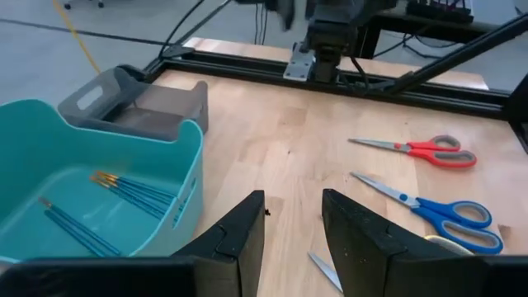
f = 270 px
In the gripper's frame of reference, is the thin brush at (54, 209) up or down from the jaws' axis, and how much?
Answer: It's 5.5 inches down in the gripper's frame.
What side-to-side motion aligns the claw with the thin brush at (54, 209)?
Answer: From here, 11.8 inches to the left.
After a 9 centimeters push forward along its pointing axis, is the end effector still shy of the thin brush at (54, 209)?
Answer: Yes
